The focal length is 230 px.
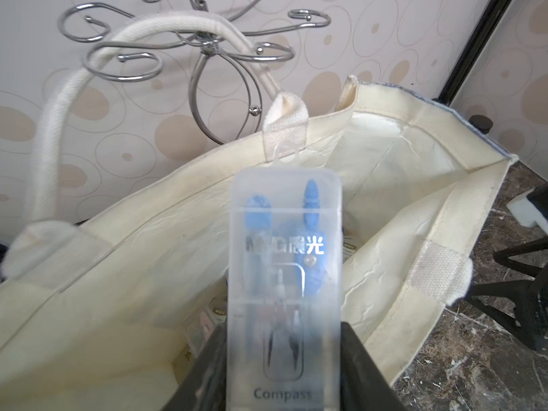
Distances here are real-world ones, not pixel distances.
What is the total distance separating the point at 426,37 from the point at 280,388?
2.369 ft

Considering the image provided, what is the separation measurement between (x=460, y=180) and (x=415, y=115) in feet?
0.226

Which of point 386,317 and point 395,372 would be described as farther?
point 386,317

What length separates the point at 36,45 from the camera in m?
0.316

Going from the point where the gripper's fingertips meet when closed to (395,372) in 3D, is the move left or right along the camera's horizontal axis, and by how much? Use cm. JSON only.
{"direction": "right", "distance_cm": 8.0}

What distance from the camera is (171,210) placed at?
0.172m

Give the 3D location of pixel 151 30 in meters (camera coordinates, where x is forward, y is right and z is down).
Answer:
(0.201, -0.105, -0.141)

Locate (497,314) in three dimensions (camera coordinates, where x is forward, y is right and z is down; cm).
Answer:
(25.8, 26.0, 11.8)

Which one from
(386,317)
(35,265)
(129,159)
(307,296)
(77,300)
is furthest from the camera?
(129,159)

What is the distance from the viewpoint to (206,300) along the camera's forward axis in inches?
13.15

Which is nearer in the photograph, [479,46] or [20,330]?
[20,330]

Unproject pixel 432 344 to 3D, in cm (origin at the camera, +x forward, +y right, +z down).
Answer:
(34.6, 24.4, 20.1)

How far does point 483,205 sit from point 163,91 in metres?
0.470

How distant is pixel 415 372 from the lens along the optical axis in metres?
0.330

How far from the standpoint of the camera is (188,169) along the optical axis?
0.157 metres

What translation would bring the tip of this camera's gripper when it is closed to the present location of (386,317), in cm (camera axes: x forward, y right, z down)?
(8.2, 8.5, 3.2)

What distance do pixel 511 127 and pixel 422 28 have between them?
34.0 centimetres

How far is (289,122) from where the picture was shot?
17.7 cm

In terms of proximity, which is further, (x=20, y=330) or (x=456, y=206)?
(x=456, y=206)

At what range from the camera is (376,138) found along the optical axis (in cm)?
24.9

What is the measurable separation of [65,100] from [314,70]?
448 mm

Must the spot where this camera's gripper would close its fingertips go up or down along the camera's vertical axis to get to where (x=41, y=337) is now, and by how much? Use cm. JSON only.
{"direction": "down", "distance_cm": 2.4}

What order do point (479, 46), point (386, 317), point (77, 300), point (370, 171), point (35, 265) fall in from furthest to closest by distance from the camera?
point (479, 46) > point (370, 171) > point (386, 317) > point (77, 300) > point (35, 265)

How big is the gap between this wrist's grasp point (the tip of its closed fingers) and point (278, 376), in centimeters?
2.2

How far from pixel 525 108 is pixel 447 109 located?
1.958 feet

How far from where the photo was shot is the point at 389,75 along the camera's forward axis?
1.880ft

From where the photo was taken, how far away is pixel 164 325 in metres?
0.270
